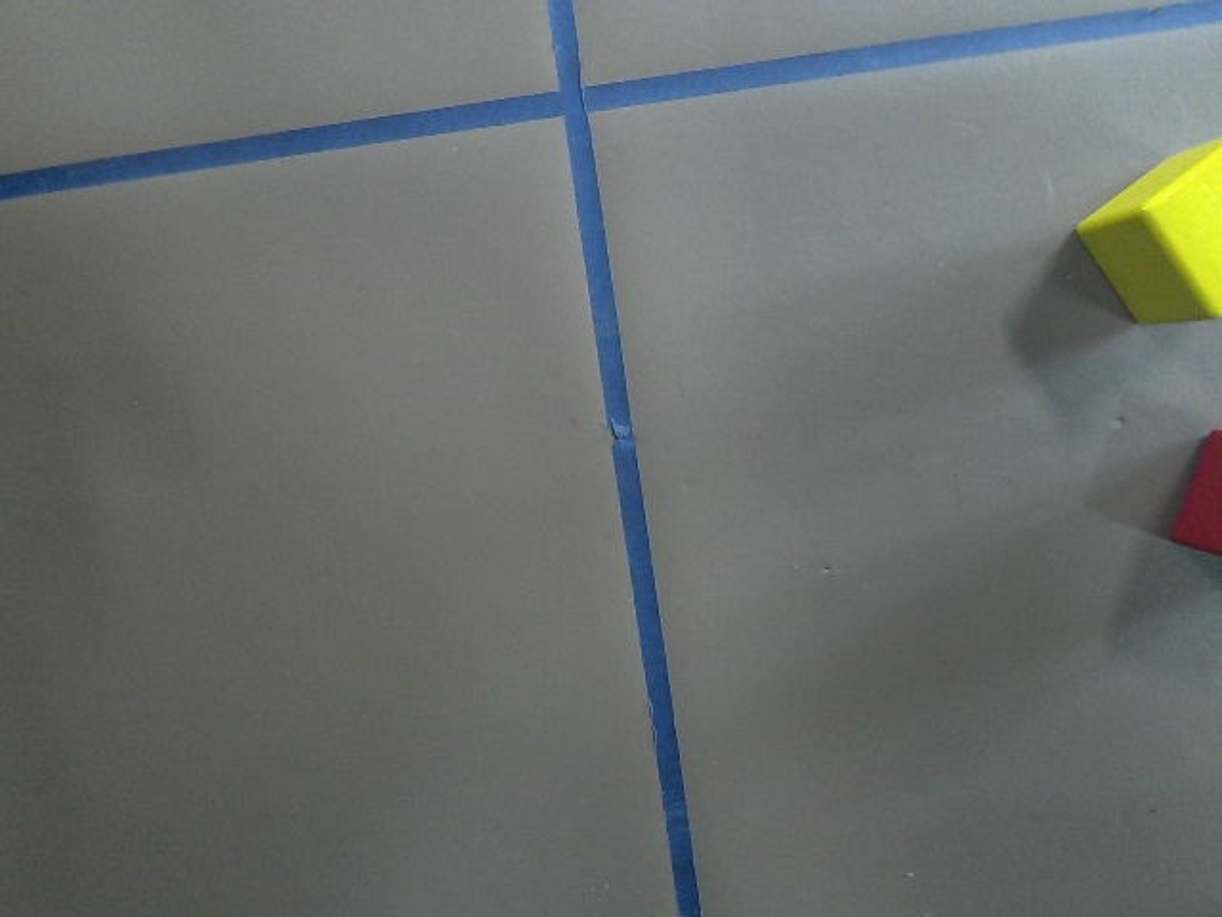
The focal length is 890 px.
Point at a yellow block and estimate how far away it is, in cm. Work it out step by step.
Position in the image: (1156, 237)
Edges: (1149, 172), (1149, 321)
Size in the image = 321 - 172 = 149 px
Physical size ~ 5.7 cm
Distance from the camera = focal length * physical size / size in the image = 890 * 5.7 / 149 = 34.0 cm
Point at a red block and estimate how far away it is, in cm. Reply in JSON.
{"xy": [1190, 530], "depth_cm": 36.4}
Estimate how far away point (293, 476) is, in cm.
36.5
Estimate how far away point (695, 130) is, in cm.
35.5
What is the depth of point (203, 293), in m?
0.358
